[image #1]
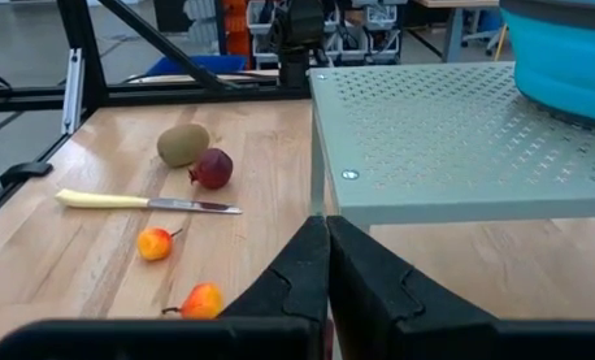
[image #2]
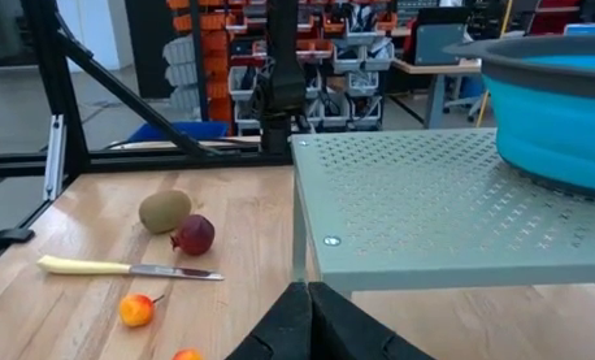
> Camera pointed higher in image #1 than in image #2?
No.
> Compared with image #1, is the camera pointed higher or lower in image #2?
Higher.
